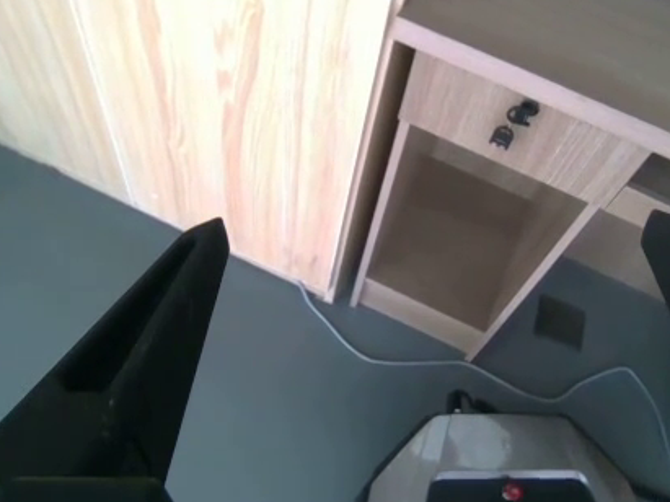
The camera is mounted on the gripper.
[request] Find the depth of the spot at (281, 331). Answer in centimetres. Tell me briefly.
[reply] Roughly 107.7 cm.
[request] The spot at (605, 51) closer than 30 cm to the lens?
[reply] No
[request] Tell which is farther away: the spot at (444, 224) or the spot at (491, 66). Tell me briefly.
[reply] I think the spot at (444, 224).
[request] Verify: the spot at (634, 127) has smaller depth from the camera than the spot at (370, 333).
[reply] Yes
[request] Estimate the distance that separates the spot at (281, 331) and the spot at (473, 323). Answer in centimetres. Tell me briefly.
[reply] Straight line: 38.0 cm.
